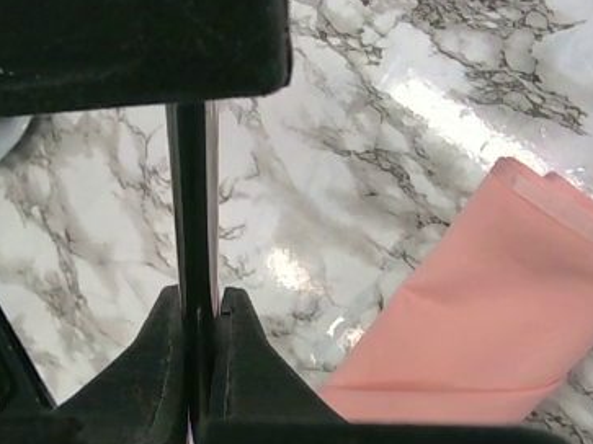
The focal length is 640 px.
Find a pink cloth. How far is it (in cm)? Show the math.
Location: (535, 271)
Edges: (419, 267), (563, 380)
Size in pixels = √((563 - 419)² + (380 - 267)²) = 183 px
True size ≈ 8.4 cm
Depth = focal length × true size / size in pixels = 640 × 8.4 / 183 = 29.4 cm
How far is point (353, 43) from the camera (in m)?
0.399
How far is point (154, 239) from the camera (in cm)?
47.3
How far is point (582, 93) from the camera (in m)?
0.316
